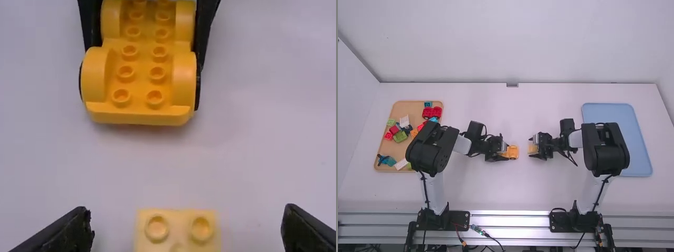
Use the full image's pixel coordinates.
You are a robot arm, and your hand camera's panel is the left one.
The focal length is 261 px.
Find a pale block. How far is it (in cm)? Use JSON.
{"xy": [178, 245], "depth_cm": 9.4}
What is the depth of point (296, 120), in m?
0.16
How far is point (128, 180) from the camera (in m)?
0.13
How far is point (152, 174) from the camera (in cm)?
13.1
